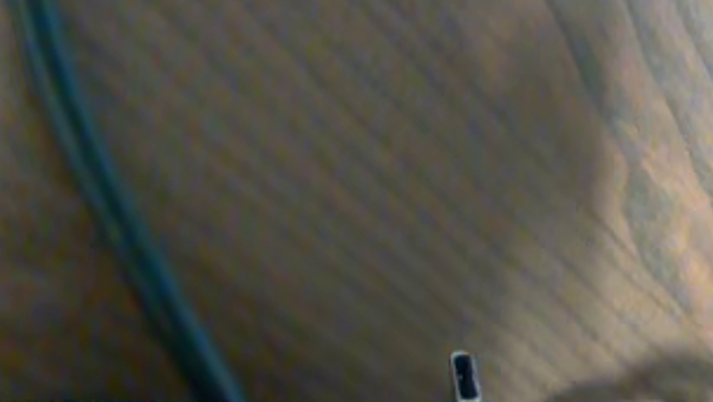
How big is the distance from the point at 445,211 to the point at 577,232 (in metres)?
0.030

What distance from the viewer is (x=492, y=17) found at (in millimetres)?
117

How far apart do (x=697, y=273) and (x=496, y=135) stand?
65 mm

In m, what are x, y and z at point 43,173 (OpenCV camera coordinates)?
(-0.034, -0.003, 0.091)

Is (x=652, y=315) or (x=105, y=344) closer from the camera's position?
(x=105, y=344)

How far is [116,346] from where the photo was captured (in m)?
0.098

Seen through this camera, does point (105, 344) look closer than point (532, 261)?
Yes

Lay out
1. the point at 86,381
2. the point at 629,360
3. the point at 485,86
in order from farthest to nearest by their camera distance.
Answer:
the point at 629,360, the point at 485,86, the point at 86,381

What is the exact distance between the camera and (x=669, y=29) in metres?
0.138

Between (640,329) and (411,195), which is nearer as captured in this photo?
(411,195)

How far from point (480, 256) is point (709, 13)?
0.070 meters

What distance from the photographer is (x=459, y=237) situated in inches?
4.77

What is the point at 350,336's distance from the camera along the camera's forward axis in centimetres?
11.4

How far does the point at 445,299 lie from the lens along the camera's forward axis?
0.122m

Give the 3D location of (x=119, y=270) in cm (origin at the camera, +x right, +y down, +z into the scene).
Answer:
(-2.8, 0.8, 9.7)

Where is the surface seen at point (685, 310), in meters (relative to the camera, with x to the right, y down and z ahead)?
(0.070, 0.023, 0.155)

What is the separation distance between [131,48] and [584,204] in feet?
0.263

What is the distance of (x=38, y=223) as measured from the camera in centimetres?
9.2

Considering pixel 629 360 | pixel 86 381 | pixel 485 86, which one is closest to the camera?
pixel 86 381

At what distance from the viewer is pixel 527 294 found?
0.429 feet

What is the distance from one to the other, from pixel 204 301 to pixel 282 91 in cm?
2.9

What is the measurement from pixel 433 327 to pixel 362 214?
2.4 cm

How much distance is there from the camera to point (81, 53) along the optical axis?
0.091 meters
